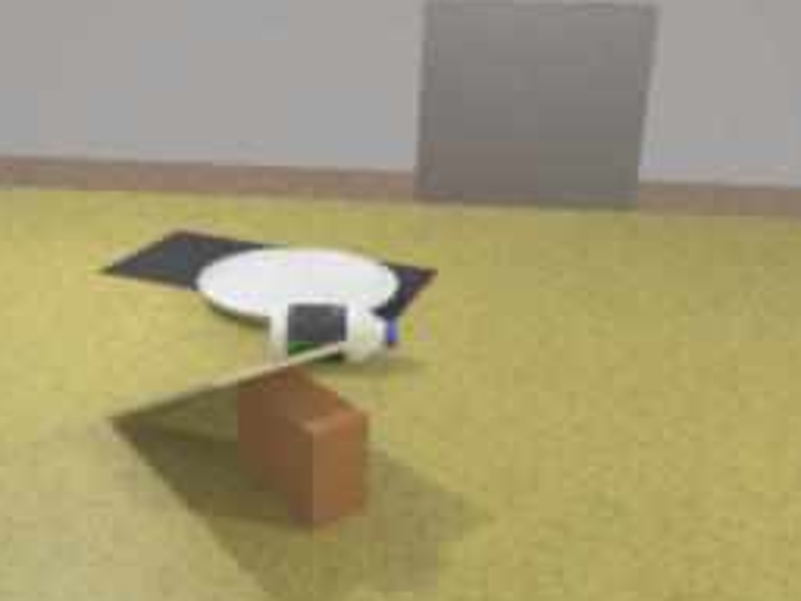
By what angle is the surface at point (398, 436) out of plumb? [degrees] 90
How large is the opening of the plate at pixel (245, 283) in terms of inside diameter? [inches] 9
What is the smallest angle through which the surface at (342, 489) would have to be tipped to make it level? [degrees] 90
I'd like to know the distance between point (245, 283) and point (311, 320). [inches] 10
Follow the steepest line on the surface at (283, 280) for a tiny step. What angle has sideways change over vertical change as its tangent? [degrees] 88
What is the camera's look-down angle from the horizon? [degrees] 21
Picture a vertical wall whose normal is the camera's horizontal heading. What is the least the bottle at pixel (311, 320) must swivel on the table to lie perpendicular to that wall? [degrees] 86
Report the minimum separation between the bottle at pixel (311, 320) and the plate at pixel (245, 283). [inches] 1
